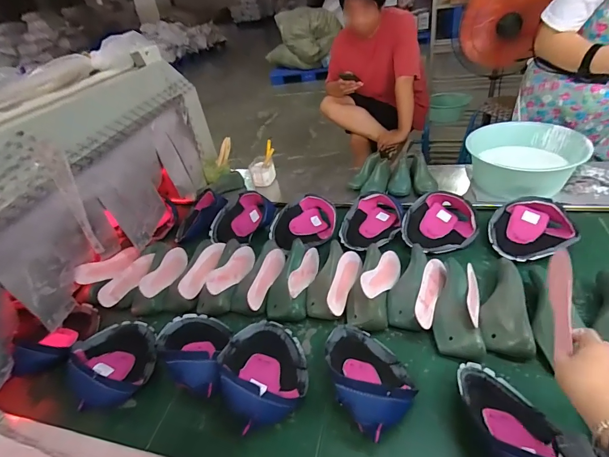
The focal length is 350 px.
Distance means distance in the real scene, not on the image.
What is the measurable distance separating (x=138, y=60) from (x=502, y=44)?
1806 mm

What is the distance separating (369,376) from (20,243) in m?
0.748

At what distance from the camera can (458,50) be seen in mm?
1954

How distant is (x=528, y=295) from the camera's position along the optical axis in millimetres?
746

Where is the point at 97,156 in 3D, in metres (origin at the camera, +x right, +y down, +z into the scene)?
(-0.529, -0.183, 0.886)

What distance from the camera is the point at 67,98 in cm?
85.6

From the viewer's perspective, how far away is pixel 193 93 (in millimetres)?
1294

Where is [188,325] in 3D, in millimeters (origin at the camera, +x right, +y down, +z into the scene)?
(-266, 224, 799)

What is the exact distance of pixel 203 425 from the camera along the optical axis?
633mm

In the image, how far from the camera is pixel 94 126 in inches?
34.91

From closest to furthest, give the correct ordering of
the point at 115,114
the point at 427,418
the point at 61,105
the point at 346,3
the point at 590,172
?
the point at 427,418 → the point at 61,105 → the point at 115,114 → the point at 590,172 → the point at 346,3

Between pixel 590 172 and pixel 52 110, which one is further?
pixel 590 172

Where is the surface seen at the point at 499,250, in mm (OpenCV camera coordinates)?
(487, 55, 868)

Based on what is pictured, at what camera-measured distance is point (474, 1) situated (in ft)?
5.968

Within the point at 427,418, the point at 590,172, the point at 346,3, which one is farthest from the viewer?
the point at 346,3

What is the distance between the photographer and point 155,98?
1094mm

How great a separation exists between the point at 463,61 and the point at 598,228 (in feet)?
4.833

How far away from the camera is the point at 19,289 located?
69.1 cm

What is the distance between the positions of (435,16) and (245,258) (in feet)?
7.018

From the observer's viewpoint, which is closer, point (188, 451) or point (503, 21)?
point (188, 451)

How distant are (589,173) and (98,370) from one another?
1.396 m

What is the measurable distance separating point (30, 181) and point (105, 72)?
16.20 inches

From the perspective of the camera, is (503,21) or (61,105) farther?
(503,21)
